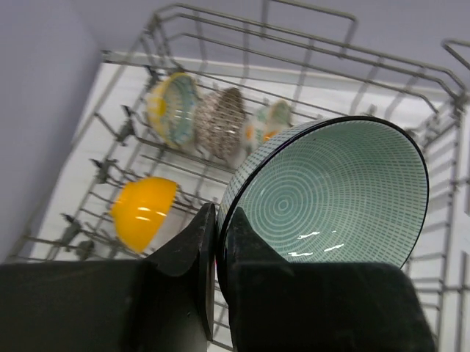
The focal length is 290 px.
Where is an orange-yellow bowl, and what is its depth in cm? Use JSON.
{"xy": [143, 213], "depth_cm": 35.4}
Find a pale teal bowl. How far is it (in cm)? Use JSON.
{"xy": [330, 198], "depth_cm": 17.1}
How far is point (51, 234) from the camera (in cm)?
50.1
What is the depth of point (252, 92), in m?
0.56
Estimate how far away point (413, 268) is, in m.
0.47
